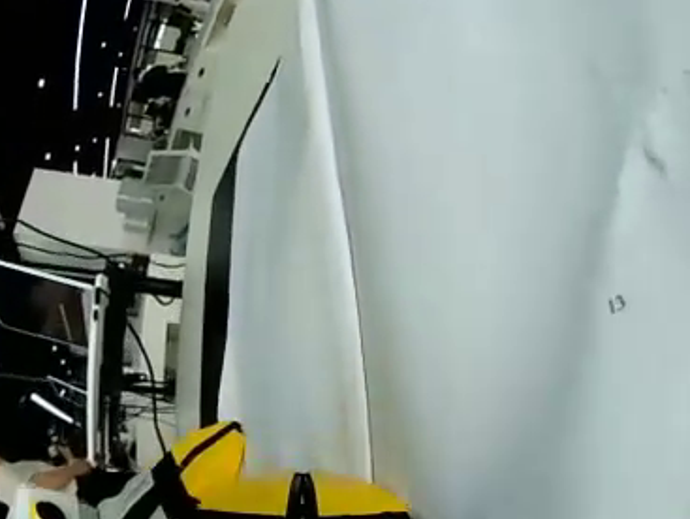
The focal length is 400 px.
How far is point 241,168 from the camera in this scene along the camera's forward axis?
337 millimetres

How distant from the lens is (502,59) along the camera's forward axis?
0.08 metres

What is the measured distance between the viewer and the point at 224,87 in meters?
0.62

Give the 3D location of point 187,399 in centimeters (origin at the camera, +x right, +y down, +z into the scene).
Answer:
(-18.5, 16.5, 42.2)

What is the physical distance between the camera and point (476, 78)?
86 mm

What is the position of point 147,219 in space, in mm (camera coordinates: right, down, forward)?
(-1935, -440, 3578)

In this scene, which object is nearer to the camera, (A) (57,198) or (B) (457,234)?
(B) (457,234)

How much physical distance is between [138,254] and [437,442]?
431.4 centimetres

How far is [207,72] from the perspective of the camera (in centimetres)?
228.5

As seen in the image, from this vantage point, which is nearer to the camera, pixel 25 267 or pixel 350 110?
pixel 350 110

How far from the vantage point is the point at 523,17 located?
73 millimetres

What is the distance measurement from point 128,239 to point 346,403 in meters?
4.34

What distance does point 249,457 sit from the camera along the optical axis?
7.58 inches

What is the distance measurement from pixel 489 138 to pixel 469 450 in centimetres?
6.4

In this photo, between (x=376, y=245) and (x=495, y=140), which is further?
(x=376, y=245)

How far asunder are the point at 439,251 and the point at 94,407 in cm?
49.7

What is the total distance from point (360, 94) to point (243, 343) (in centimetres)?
16.3

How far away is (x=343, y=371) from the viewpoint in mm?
120

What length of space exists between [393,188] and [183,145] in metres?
3.34

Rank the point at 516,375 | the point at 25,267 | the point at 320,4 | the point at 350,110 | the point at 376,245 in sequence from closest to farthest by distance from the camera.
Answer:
the point at 516,375, the point at 376,245, the point at 350,110, the point at 320,4, the point at 25,267

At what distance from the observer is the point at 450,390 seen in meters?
0.08

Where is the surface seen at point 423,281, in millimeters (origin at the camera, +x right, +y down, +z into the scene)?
(19, 5, 92)

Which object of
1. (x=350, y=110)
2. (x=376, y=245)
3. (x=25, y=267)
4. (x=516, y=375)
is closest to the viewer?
(x=516, y=375)
